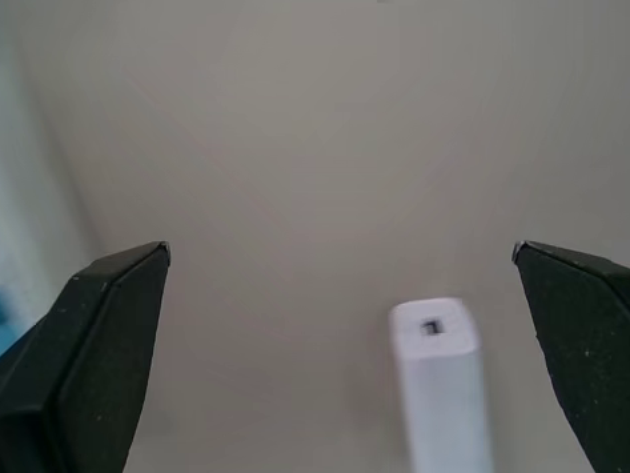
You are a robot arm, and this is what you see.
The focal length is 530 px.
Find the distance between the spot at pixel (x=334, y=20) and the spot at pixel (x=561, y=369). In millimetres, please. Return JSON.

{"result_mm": 112}

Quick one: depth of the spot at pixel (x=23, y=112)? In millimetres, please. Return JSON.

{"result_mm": 169}

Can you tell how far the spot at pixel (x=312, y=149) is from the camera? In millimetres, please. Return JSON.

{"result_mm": 164}

